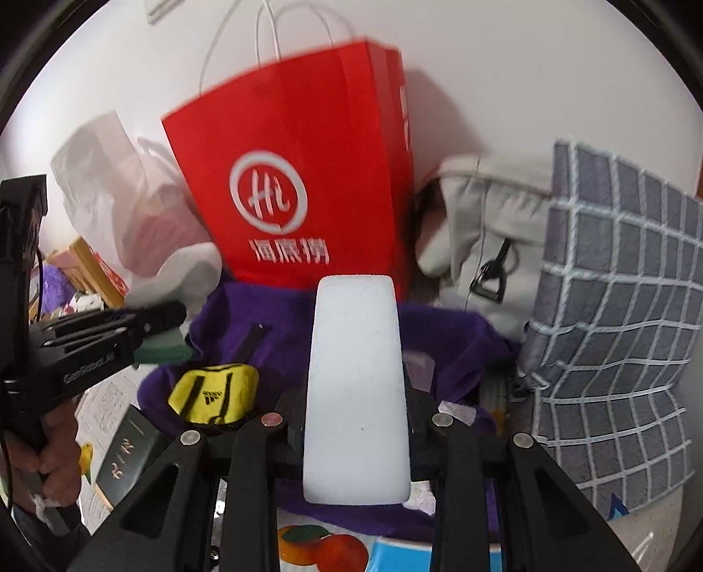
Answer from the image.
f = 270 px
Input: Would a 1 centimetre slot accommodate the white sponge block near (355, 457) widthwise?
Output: nope
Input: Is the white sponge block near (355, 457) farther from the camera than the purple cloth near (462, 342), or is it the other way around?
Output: the purple cloth
